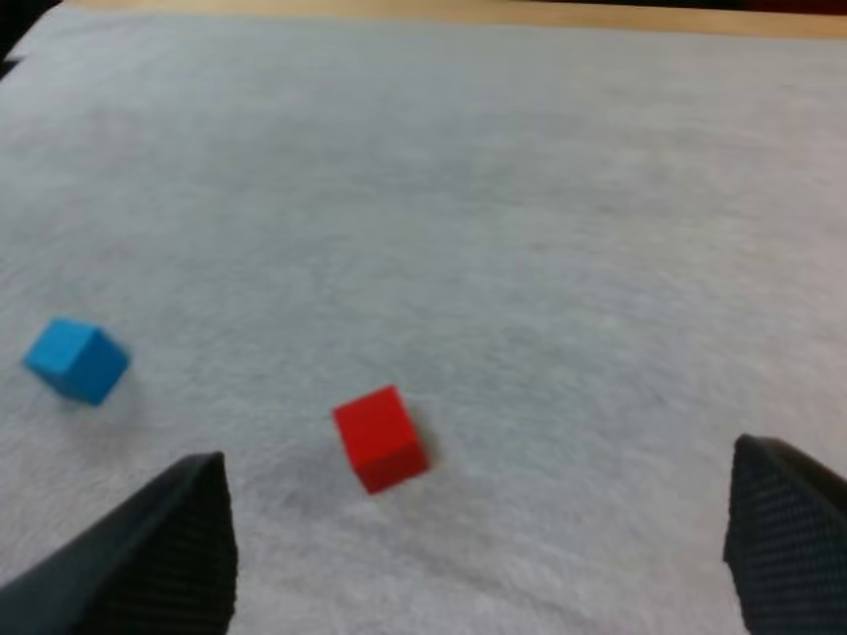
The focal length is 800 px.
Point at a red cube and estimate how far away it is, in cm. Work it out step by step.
Pixel: (387, 455)
Endpoints: (361, 397), (398, 482)
Apparent span = sqrt((398 - 361)**2 + (482 - 397)**2) = 93 px
Real span ~ 5.2 cm
Distance = focal length * real span / apparent span = 800 * 5.2 / 93 = 44.7 cm
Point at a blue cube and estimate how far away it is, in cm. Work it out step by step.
Pixel: (74, 356)
Endpoints: (43, 334), (114, 386)
Apparent span = sqrt((114 - 43)**2 + (386 - 334)**2) = 88 px
Real span ~ 5.5 cm
Distance = focal length * real span / apparent span = 800 * 5.5 / 88 = 50.0 cm
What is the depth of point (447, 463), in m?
0.457
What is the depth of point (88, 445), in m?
0.500
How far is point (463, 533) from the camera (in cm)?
43.1
